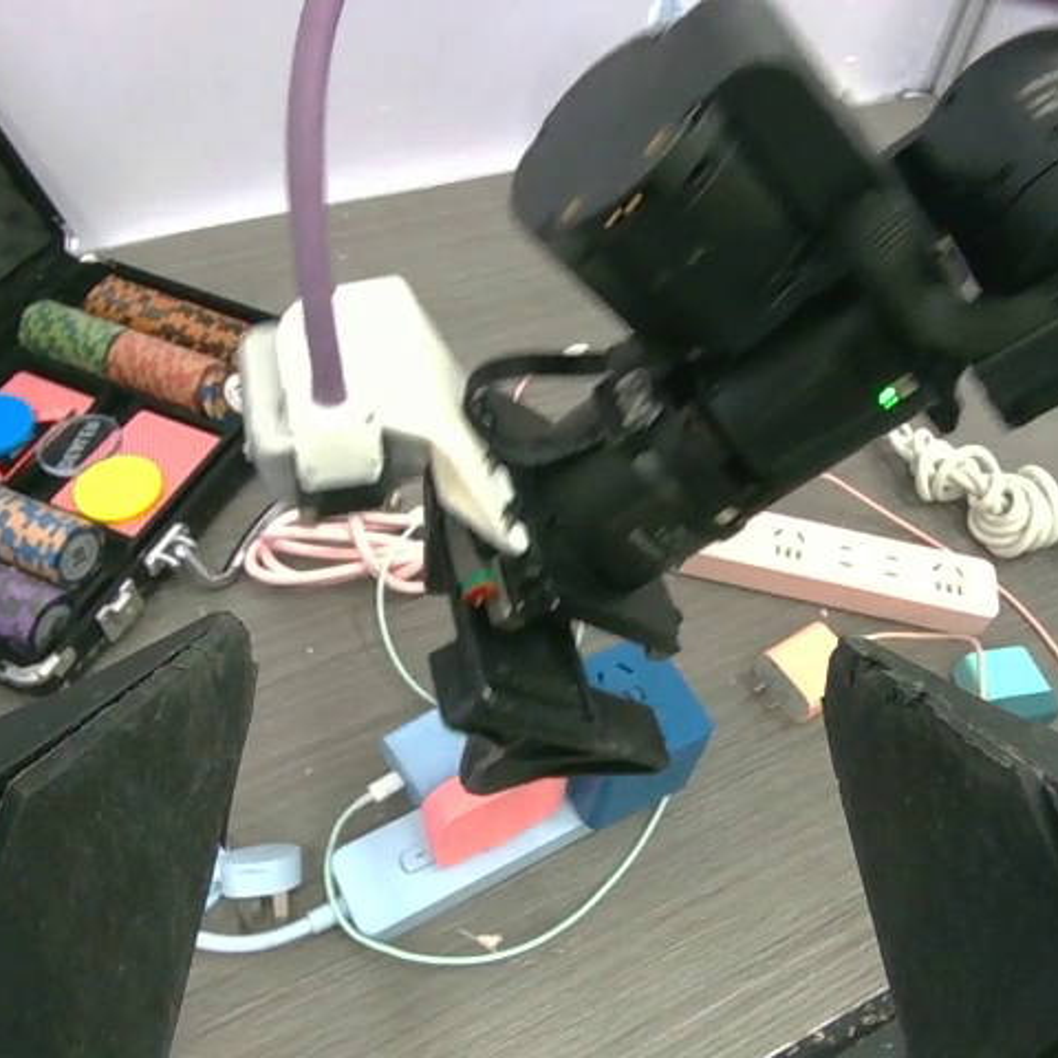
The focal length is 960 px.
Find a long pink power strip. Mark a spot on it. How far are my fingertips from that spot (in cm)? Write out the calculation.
Where the fingertips would meet: pixel (539, 650), depth ≈ 14.9 cm
Long pink power strip: pixel (803, 560), depth ≈ 57.4 cm
Ahead = object depth - fingertip depth = 57.4 - 14.9 = 42.5 cm
Right of the fingertips ≈ 15.0 cm
Down from the fingertips ≈ -0.1 cm
Straight-line distance = sqrt(ahead^2 + right^2 + down^2) = sqrt(42.5^2 + 15.0^2 + (-0.1)^2) = 45.1 cm
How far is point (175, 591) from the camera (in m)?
0.55
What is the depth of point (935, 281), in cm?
21.4
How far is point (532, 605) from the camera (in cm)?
25.3
